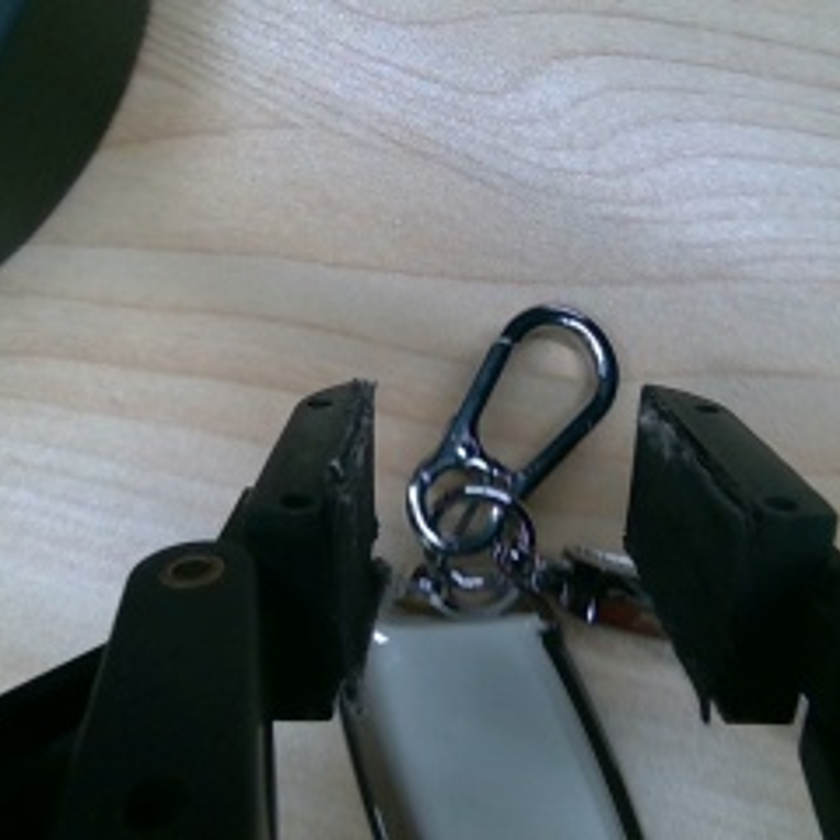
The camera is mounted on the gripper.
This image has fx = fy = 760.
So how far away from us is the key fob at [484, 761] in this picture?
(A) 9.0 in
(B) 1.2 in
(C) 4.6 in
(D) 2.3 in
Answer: (C) 4.6 in
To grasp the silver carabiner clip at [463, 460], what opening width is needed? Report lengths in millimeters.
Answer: 19 mm
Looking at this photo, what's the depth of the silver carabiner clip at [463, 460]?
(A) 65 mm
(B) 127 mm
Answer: (B) 127 mm
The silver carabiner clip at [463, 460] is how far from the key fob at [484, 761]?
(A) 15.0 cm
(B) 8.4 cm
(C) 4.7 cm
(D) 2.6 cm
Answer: (C) 4.7 cm
